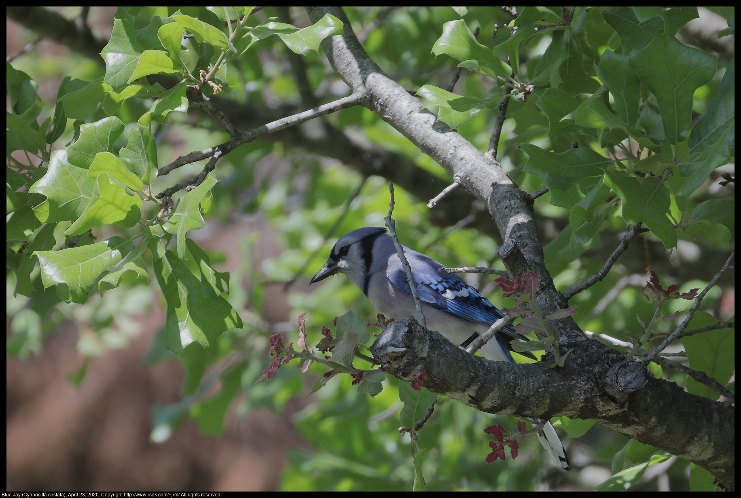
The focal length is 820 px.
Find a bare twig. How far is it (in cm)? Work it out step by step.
Location: (261, 132)
Edges: (157, 172), (360, 96)
Apparent size = √((360 − 157)² + (172 − 96)²) = 217 px
Physical size ≈ 18.1 cm
Depth = focal length × physical size ÷ apparent size = 820 × 18.1 ÷ 217 = 68.4 cm
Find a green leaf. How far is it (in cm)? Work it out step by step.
Location: (673, 80)
Edges: (665, 35), (683, 141)
Apparent size = √((683 − 665)² + (141 − 35)²) = 108 px
Physical size ≈ 7.7 cm
Depth = focal length × physical size ÷ apparent size = 820 × 7.7 ÷ 108 = 58.5 cm
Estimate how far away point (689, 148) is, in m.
0.61
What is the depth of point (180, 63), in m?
0.66
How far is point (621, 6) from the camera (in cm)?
66.8
